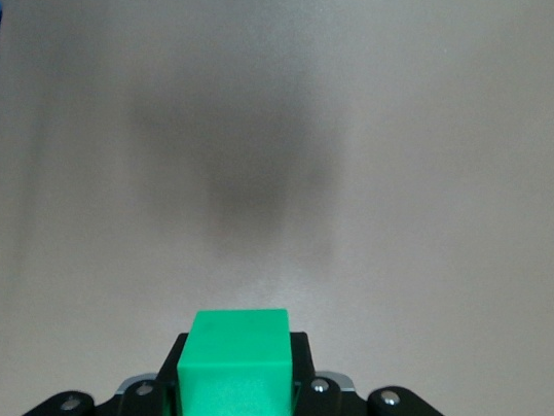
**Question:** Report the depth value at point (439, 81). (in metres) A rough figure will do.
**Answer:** 0.27 m

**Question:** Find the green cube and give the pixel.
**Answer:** (236, 382)

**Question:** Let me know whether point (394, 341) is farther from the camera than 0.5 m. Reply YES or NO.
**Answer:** NO

